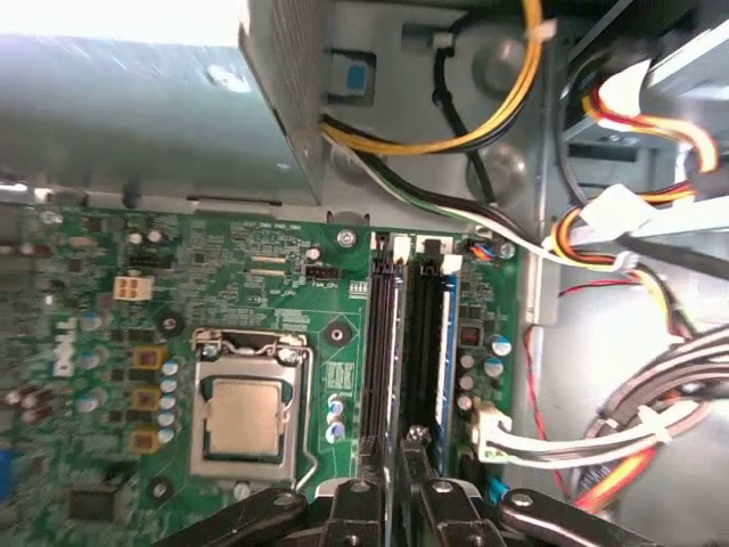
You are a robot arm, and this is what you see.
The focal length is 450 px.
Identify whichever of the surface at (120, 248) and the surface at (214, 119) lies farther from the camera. The surface at (120, 248).
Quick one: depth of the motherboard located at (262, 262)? 20.4 cm.
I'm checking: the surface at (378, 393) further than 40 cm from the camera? No.
